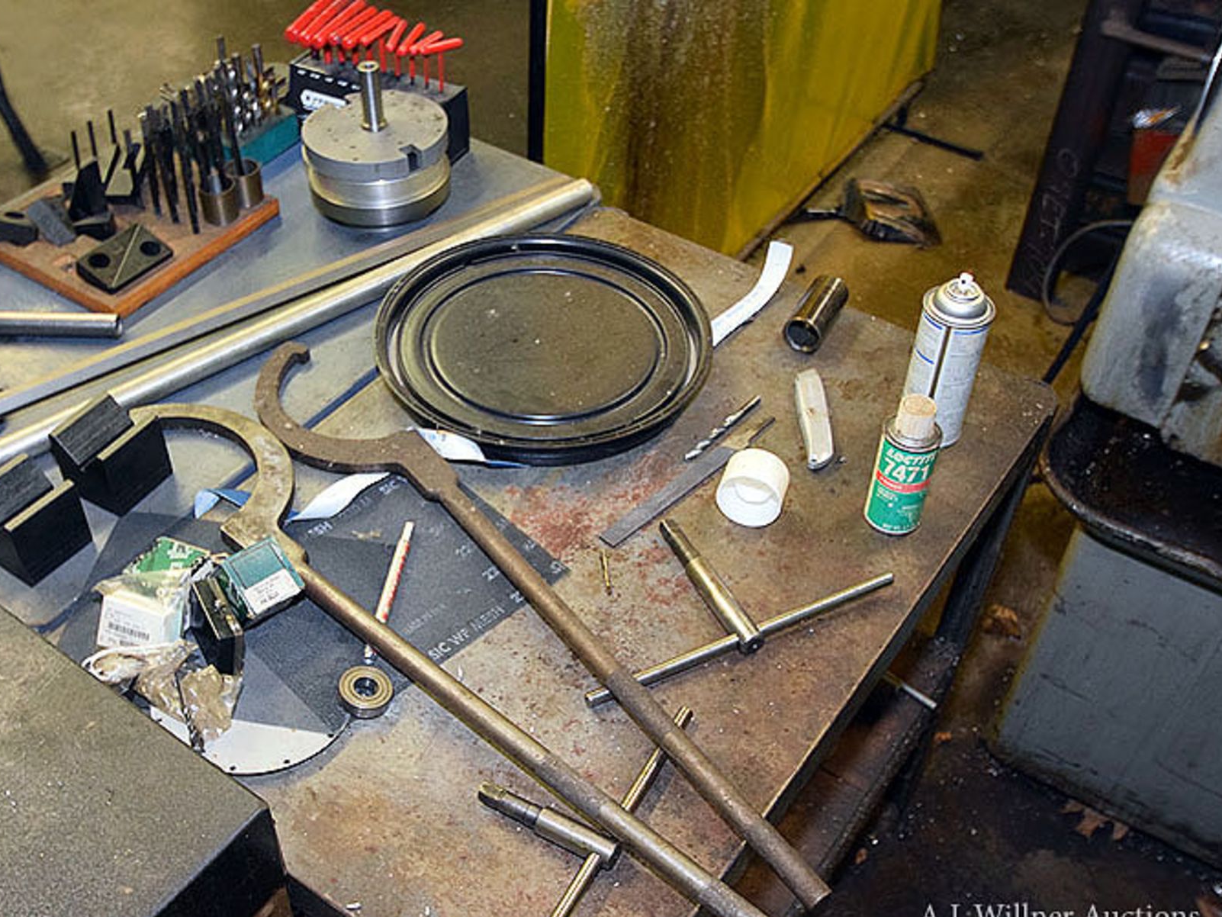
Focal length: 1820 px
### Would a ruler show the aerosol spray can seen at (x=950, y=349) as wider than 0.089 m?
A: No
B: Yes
A

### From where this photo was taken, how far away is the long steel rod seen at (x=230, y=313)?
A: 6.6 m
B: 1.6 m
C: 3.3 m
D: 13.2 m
B

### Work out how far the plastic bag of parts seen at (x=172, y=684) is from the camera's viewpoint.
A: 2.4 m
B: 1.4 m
B

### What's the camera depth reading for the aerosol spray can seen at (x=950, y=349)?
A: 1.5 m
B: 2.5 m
A

